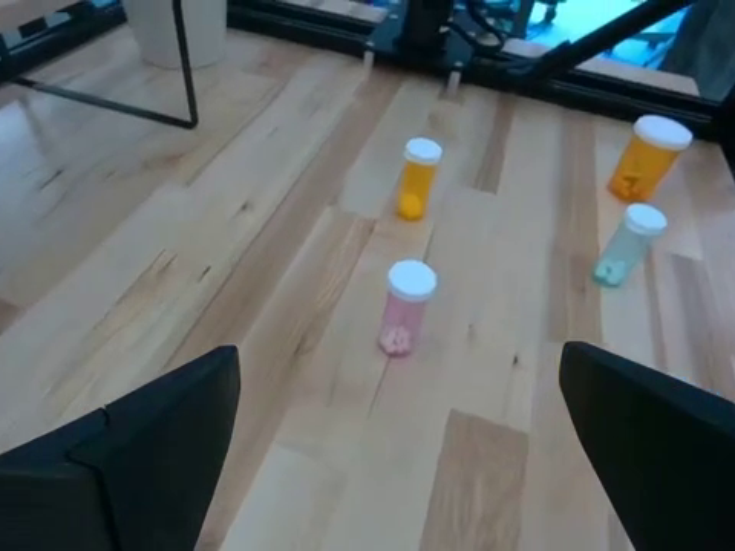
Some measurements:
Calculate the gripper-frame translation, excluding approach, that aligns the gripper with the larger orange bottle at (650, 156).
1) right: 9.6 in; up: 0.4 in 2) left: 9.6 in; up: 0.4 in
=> 1) right: 9.6 in; up: 0.4 in
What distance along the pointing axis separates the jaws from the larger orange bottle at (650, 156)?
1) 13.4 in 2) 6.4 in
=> 1) 13.4 in
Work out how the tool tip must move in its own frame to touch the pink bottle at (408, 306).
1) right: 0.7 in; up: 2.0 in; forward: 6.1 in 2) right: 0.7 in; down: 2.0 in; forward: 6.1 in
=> 2) right: 0.7 in; down: 2.0 in; forward: 6.1 in
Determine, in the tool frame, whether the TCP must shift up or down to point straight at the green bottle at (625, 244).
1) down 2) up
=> 1) down
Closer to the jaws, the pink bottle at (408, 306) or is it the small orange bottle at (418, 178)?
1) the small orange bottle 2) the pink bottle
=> 2) the pink bottle
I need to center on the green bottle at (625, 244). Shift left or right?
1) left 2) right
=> 2) right
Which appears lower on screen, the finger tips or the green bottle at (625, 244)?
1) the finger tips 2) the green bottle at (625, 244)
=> 1) the finger tips
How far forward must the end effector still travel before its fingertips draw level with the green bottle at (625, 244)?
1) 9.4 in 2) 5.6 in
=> 1) 9.4 in
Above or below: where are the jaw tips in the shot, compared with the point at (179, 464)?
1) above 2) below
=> 1) above
